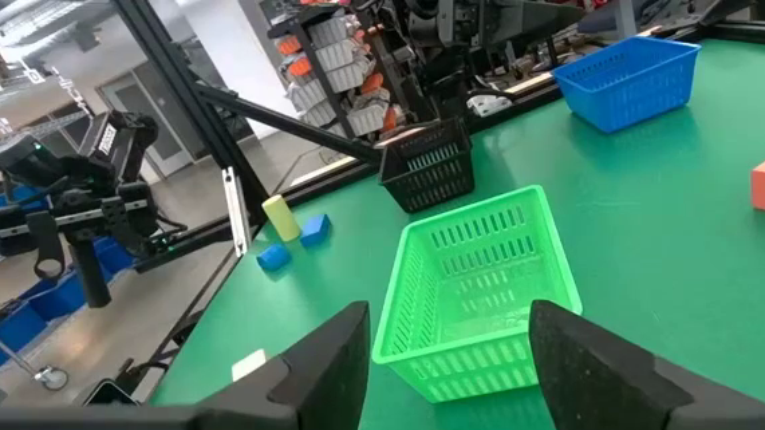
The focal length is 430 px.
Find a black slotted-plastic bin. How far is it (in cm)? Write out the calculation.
Location: (421, 181)
Edge pixels: (383, 184), (469, 151)
Apparent span = √((469 − 383)² + (184 − 151)²) = 92 px
Real span ≈ 9.8 cm
Depth = focal length × real span / apparent span = 430 × 9.8 / 92 = 45.8 cm
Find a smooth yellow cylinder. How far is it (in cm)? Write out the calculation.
Location: (275, 206)
Edge pixels: (270, 199), (294, 239)
Apparent span = √((294 − 270)² + (239 − 199)²) = 47 px
Real span ≈ 6.2 cm
Depth = focal length × real span / apparent span = 430 × 6.2 / 47 = 56.7 cm
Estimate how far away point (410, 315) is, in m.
0.28
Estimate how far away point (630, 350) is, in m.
0.07
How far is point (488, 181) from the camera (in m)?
0.50
